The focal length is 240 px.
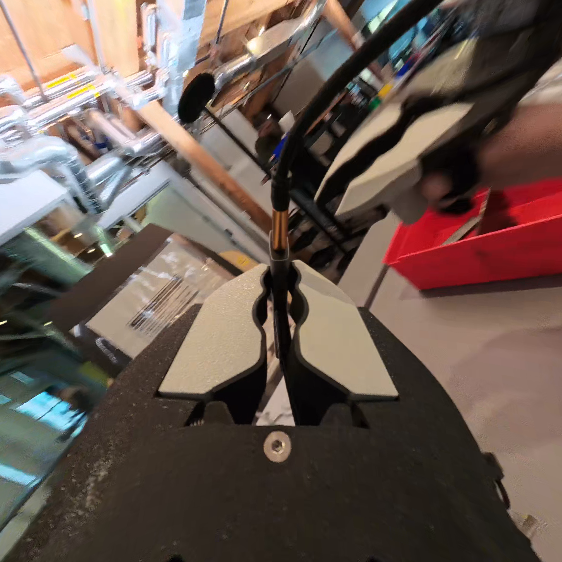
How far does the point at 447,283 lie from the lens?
427 mm

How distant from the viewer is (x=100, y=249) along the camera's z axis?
420.1cm

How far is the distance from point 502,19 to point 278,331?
0.23 metres

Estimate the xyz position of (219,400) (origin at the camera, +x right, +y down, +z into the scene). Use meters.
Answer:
(-0.017, 0.032, 0.064)

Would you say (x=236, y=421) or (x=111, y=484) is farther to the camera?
(x=236, y=421)

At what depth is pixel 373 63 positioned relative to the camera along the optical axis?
4.88 meters

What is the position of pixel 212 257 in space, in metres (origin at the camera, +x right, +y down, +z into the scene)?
(-0.142, -0.048, 0.488)

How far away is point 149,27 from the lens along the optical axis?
215.4 centimetres

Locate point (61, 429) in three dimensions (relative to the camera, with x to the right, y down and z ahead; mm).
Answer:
(-4527, 3051, 4852)

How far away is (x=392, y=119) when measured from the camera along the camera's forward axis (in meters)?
0.17

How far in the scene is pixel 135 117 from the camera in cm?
302.4

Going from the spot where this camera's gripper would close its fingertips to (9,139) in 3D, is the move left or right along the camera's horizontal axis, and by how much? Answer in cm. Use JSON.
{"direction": "left", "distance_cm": 257.6}

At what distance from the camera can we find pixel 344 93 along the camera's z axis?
2.73 metres

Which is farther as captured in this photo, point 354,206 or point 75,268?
point 75,268

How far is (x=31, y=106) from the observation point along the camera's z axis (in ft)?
6.80

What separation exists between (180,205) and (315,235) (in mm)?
2764

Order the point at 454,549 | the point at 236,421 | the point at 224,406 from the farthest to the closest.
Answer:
the point at 236,421 → the point at 224,406 → the point at 454,549

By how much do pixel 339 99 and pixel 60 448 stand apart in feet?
23.75

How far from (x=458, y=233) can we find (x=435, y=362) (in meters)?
0.30

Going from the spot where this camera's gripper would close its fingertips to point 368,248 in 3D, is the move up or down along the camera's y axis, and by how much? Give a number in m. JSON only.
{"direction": "up", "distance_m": 0.100}

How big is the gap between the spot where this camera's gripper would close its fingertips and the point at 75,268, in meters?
5.72

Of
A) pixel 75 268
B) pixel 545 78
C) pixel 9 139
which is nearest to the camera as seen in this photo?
pixel 545 78

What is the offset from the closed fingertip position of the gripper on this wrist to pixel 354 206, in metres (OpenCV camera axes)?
(0.050, -0.041, 0.014)

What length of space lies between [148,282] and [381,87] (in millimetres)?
3585

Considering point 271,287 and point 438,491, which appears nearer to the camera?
point 438,491

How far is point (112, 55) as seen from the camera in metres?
2.25

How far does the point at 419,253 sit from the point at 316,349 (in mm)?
398
